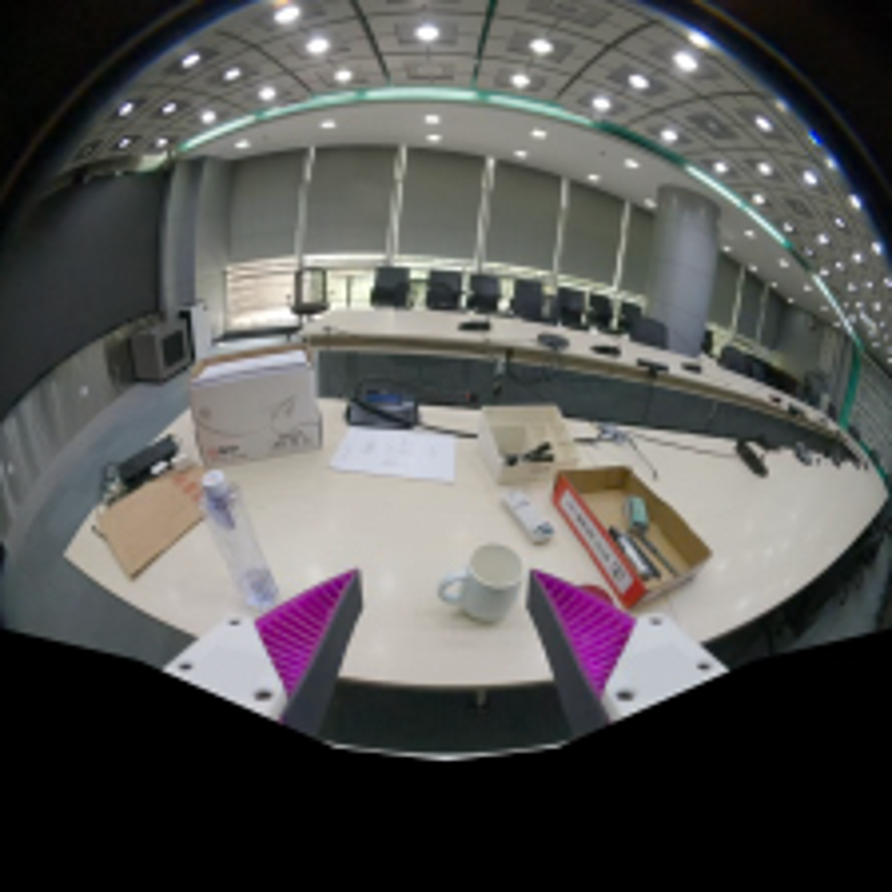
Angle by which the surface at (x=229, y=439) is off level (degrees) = 89
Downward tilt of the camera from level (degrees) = 31
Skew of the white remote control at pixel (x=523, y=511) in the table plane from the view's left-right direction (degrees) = 69
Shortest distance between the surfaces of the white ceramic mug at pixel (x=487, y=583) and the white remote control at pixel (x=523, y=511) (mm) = 141
